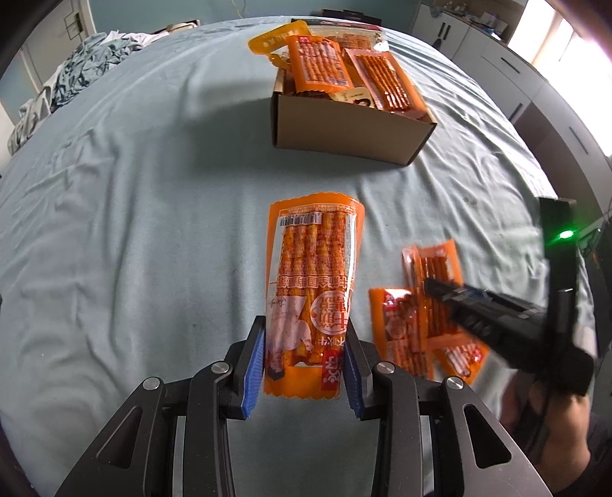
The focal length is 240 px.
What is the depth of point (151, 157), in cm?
23.3
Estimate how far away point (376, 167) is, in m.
0.258
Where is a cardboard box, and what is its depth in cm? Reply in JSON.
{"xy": [319, 125], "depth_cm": 21.6}
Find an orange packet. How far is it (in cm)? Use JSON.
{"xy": [313, 232], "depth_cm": 11.3}
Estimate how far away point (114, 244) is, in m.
0.191
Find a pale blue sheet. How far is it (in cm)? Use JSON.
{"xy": [134, 204], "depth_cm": 20.9}
